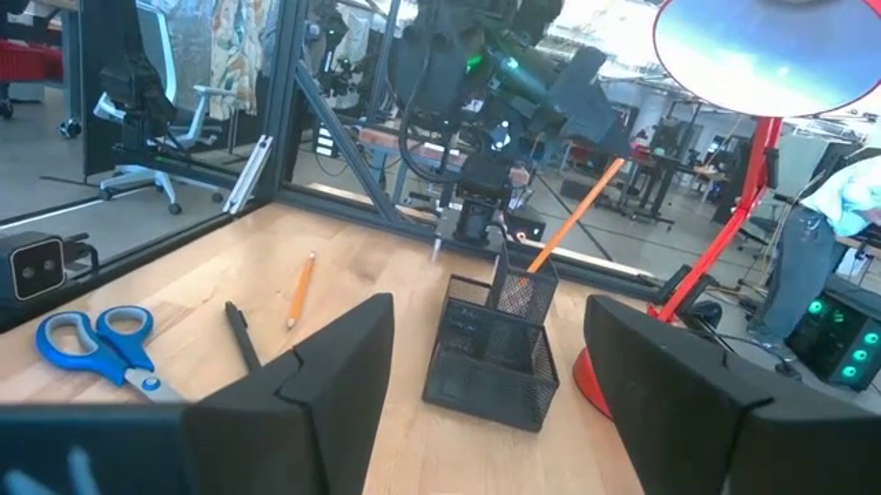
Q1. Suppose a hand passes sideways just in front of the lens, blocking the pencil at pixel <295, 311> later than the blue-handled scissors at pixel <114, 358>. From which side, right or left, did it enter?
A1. left

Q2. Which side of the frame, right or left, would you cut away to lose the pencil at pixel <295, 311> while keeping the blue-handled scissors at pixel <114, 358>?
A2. right

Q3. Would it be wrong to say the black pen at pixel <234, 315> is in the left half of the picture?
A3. no

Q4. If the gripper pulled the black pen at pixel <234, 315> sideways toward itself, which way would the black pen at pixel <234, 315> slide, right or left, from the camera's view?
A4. right

